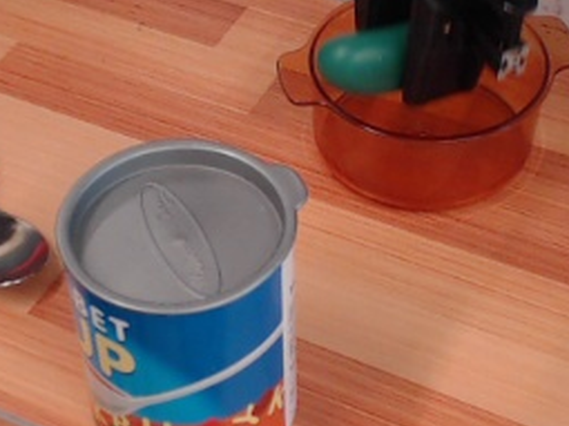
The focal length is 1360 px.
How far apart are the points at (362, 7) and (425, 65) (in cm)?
4.4
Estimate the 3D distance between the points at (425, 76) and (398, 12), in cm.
4.2
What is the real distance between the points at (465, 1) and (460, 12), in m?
0.004
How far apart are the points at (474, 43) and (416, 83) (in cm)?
3.3
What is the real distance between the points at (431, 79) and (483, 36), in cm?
3.0
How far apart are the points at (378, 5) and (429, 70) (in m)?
0.041
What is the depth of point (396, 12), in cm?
48.5
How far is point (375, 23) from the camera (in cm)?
48.5
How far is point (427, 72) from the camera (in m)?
0.451
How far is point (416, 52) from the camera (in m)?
0.453
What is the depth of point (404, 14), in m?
0.488
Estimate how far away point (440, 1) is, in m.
0.434
